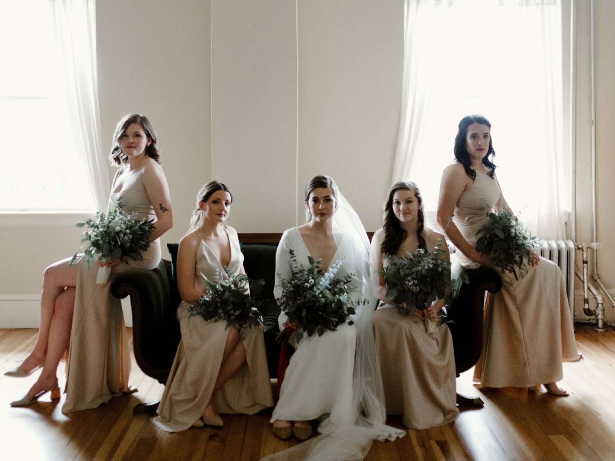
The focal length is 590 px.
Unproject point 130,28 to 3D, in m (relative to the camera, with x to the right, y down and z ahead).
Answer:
(-1.51, -1.72, 5.02)

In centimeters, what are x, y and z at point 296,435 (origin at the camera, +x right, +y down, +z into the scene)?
(-6, 108, 310)

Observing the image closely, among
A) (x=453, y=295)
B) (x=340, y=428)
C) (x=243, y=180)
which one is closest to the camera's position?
(x=340, y=428)

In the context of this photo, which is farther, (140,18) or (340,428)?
(140,18)

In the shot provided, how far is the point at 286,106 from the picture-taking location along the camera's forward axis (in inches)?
181

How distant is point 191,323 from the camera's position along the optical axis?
342cm

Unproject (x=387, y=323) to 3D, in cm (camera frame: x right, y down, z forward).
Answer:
(46, 54, 341)

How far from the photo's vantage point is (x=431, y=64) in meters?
5.06

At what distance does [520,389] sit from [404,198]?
1.46 metres

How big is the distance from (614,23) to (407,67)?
1.85 meters

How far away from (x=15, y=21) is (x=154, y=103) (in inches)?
56.8

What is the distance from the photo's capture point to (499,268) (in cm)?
372

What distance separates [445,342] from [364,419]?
2.19ft

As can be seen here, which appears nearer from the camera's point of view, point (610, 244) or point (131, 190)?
point (131, 190)

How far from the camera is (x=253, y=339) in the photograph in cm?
340

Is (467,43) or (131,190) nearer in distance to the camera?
(131,190)

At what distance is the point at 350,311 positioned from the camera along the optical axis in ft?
10.9

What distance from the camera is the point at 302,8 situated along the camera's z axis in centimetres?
504

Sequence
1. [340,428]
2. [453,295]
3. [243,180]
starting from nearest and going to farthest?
1. [340,428]
2. [453,295]
3. [243,180]

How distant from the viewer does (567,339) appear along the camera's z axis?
3.77 metres

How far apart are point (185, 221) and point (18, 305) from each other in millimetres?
1695

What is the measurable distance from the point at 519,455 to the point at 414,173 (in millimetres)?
2768

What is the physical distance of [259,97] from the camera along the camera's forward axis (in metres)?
4.59
